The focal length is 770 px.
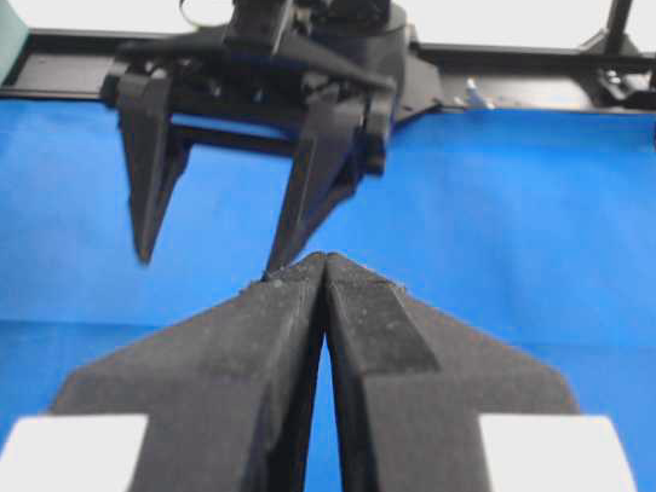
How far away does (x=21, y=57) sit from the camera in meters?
0.822

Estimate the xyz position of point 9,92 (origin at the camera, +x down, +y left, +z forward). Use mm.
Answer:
(-152, 315, 752)

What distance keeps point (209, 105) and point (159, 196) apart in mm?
48

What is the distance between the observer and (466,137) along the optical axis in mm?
731

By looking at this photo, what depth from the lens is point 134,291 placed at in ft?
1.752

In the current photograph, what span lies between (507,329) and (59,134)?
0.438m

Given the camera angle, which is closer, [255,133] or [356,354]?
[356,354]

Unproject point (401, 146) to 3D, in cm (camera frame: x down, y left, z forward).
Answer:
(-9.1, -6.7, 70.9)

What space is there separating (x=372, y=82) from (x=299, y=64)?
0.109ft

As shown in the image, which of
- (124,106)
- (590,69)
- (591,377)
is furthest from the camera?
(590,69)

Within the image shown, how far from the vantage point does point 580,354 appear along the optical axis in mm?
508

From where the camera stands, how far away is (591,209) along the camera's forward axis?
0.645 m

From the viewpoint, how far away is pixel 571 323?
0.532m

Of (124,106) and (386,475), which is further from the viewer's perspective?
(124,106)

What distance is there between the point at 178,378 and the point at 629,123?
0.747 m

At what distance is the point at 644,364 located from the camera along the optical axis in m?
0.503

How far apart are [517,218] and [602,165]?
13.3 cm

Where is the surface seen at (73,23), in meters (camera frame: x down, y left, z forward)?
(-0.257, 0.293, 0.880)

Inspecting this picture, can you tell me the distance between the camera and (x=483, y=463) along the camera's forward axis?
5.5cm

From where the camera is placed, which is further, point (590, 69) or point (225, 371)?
point (590, 69)

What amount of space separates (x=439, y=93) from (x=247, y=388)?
0.738 m

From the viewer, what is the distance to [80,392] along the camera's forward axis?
62 millimetres

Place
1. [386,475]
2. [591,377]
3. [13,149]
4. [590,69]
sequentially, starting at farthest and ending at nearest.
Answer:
[590,69] → [13,149] → [591,377] → [386,475]
